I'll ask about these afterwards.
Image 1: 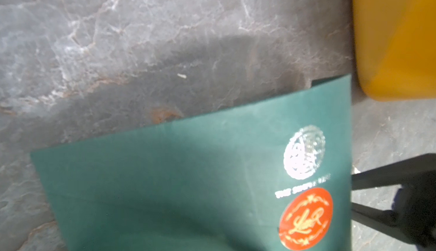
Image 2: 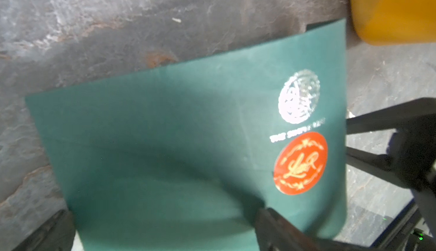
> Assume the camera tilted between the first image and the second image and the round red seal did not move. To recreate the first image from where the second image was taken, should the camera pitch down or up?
up
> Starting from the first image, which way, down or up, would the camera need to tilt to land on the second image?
down
